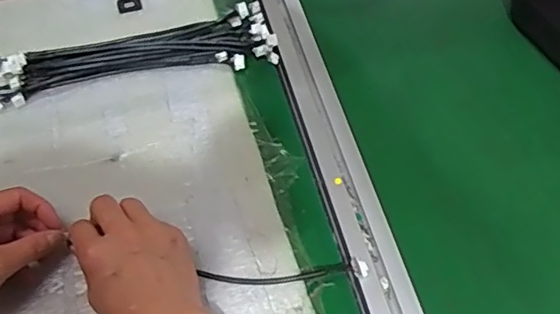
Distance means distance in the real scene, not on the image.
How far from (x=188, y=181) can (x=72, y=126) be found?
126 mm

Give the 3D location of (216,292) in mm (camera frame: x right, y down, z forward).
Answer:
(-49, 104, 443)

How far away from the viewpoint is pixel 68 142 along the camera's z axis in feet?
1.708

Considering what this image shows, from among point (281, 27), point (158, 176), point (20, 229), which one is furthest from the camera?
point (281, 27)

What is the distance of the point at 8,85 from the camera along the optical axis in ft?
1.770

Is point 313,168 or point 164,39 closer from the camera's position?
point 313,168

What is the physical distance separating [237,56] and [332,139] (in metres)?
0.127

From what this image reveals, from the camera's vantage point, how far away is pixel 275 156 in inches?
20.52

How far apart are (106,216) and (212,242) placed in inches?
3.60

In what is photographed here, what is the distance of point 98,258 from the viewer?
38.9 centimetres

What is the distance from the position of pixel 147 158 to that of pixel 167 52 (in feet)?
0.399

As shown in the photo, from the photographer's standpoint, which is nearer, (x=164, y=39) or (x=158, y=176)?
(x=158, y=176)

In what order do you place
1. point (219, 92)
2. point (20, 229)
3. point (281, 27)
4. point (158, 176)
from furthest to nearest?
point (281, 27) > point (219, 92) > point (158, 176) > point (20, 229)

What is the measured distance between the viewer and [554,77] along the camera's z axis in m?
0.558

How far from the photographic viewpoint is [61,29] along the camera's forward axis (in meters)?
0.574

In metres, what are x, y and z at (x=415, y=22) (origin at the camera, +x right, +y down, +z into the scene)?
(0.139, -0.138, 0.589)

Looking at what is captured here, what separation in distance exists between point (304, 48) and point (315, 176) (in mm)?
155

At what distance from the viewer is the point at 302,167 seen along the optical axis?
1.689 feet

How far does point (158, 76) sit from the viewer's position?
563 millimetres

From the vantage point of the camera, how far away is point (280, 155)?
523 millimetres

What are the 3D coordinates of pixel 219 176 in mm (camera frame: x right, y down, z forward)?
(-52, 17, 500)

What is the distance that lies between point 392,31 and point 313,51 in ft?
0.272

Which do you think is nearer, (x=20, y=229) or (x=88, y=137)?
(x=20, y=229)
